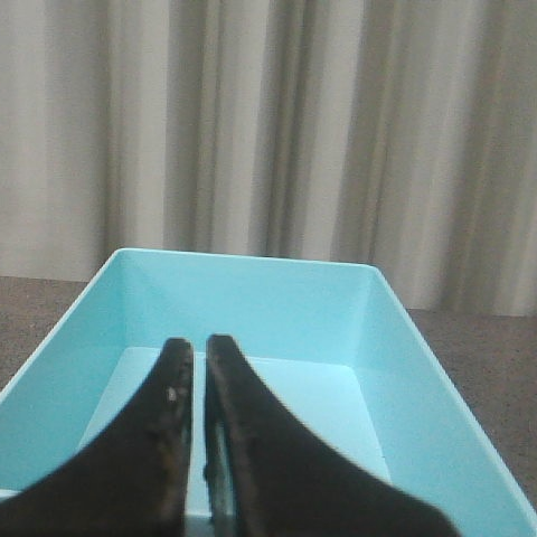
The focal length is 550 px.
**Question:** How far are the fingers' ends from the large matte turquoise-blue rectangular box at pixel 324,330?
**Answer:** 42 centimetres from the fingertips.

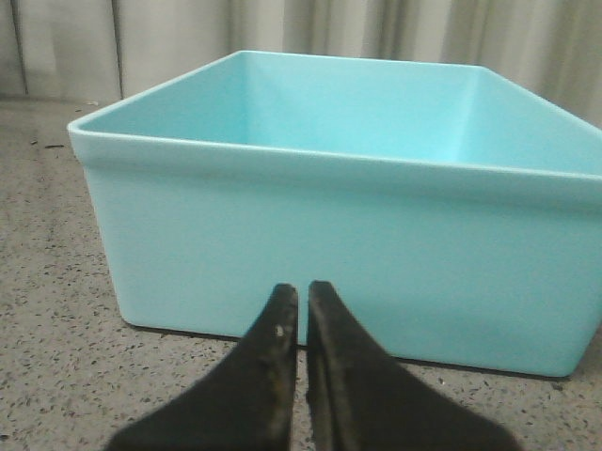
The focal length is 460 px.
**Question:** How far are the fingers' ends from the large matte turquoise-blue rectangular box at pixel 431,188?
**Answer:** 9 centimetres from the fingertips.

